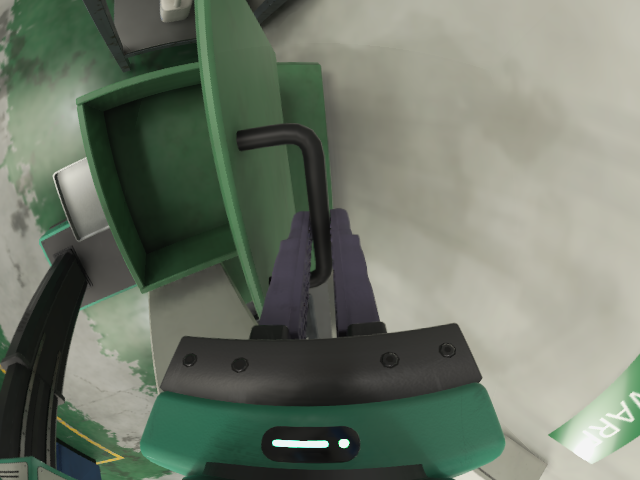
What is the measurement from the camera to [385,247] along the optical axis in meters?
0.666

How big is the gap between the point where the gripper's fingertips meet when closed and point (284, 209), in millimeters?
145

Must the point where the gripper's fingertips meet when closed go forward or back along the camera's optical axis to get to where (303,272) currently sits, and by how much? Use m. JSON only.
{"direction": "back", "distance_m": 0.062}

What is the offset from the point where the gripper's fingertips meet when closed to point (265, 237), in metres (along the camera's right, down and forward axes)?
(-0.040, 0.011, 0.009)

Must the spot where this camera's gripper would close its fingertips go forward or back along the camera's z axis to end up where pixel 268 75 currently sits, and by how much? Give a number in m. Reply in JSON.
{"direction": "forward", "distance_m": 0.074}

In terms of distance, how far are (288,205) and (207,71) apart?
270 mm

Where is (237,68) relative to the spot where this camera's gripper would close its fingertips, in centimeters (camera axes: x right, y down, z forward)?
(-5.0, -9.0, -4.7)

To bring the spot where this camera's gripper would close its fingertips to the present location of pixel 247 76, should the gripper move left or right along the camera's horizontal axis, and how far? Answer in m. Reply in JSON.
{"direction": "left", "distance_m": 0.052}

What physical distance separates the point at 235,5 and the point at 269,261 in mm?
185

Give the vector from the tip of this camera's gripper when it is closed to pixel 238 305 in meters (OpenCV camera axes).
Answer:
(-0.134, 0.120, 0.218)

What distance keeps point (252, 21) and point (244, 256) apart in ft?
0.663

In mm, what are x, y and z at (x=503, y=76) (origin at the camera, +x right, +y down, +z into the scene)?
(287, -255, 257)

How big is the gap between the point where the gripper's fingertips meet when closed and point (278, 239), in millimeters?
79

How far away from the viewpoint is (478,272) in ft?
1.432

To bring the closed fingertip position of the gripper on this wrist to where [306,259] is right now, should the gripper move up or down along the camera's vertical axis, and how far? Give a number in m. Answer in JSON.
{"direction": "down", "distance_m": 0.022}

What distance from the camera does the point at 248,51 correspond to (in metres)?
0.146

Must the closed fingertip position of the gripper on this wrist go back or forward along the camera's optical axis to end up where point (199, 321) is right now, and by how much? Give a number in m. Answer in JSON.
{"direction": "forward", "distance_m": 0.187}

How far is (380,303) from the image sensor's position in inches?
30.53

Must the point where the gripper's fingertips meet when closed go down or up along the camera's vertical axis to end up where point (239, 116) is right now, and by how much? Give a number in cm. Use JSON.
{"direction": "up", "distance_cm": 5.8}

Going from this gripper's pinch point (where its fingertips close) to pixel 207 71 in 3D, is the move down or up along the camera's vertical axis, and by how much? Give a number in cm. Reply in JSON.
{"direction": "up", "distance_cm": 6.2}
